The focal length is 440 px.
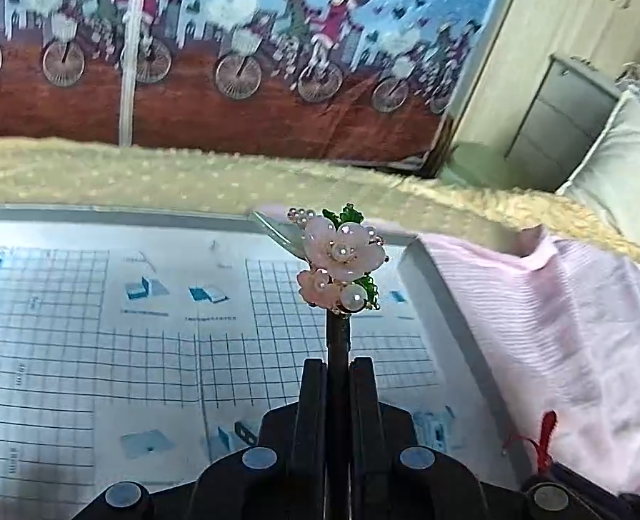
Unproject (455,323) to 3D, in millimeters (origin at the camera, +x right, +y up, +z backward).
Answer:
(92, -43, -287)

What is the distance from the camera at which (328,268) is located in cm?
12.6

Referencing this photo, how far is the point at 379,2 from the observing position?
761mm

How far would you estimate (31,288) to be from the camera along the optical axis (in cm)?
22.8

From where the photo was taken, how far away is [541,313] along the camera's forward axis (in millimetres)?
338

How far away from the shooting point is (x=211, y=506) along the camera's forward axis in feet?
0.206

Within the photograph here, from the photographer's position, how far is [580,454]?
251 millimetres

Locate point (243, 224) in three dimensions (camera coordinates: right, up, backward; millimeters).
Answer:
(-51, 24, -293)

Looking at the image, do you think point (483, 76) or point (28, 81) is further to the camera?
point (483, 76)

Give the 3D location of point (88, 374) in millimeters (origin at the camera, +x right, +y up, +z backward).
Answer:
(-125, -61, -207)

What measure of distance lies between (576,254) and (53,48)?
94.4cm

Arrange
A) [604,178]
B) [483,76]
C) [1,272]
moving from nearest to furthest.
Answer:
1. [1,272]
2. [604,178]
3. [483,76]

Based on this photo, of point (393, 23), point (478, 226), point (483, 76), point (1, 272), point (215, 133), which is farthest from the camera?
point (483, 76)

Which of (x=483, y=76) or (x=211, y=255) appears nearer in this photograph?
(x=211, y=255)

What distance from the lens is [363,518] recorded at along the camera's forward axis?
0.066 meters

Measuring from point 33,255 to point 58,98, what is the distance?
0.686m

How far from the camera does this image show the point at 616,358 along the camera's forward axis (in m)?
0.328

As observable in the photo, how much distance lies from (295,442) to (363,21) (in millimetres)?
877

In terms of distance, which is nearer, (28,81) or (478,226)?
(478,226)

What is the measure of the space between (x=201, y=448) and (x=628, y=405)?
33.1cm

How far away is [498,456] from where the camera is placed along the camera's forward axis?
0.758 ft

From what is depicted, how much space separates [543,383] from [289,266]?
207 millimetres

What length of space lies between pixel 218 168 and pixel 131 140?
23.22 inches
